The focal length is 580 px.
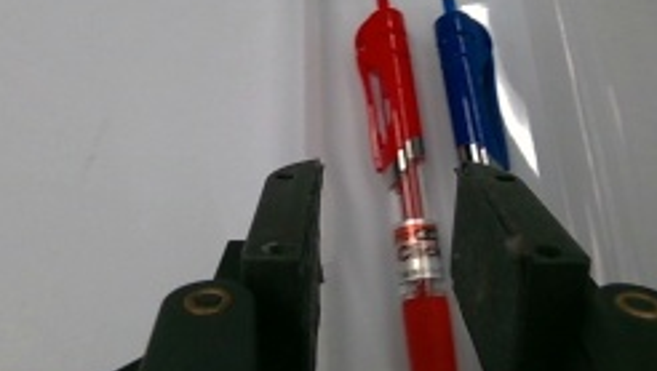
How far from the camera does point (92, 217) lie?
16.7 cm

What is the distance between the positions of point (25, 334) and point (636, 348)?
150mm

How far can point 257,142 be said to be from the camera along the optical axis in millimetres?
172

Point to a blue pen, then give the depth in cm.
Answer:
(468, 97), 16.4 cm

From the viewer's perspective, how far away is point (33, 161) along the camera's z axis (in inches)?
6.86

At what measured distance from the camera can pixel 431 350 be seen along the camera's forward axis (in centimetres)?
14.1

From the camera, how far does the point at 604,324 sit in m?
0.066

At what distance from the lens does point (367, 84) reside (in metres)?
0.169

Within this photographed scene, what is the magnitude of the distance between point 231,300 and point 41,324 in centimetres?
11.1

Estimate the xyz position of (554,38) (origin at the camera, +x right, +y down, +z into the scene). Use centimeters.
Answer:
(7.0, -4.6, 17.8)

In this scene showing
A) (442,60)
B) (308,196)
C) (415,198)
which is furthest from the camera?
(442,60)

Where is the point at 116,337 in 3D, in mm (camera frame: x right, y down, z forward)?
(-56, 40, 155)

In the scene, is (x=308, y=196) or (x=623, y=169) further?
(x=623, y=169)

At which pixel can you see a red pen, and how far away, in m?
(409, 204), 0.151 m

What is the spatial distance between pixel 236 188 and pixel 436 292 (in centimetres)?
6.4

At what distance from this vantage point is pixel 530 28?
0.180 m

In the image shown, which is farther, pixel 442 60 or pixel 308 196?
pixel 442 60

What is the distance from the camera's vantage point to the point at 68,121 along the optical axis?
17.8cm
